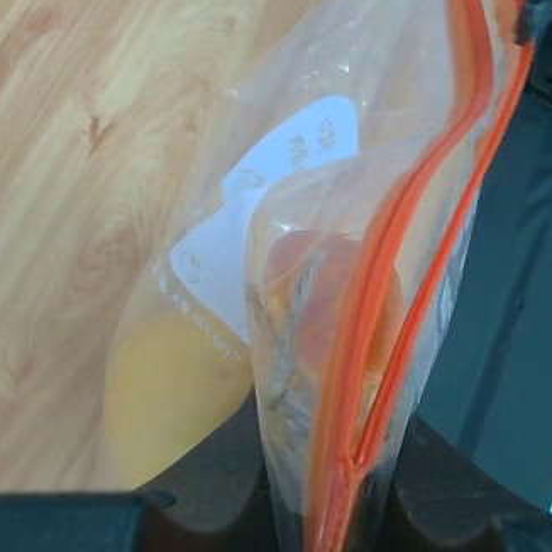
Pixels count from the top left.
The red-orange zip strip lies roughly six centimetres from the fingertips.
